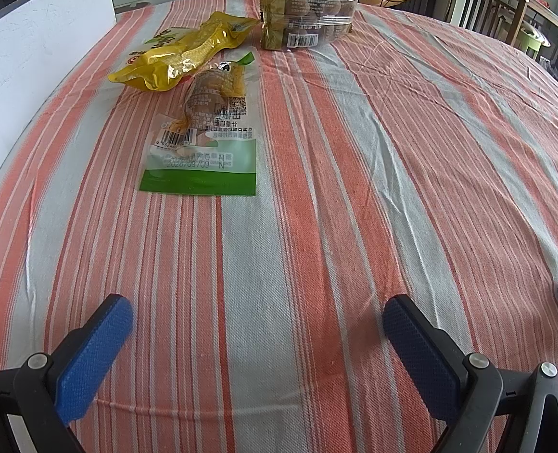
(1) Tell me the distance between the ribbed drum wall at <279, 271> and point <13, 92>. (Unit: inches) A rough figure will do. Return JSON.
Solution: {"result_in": null}
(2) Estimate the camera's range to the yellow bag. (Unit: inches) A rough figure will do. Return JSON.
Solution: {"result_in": 7}
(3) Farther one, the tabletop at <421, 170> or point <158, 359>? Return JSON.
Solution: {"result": "tabletop at <421, 170>"}
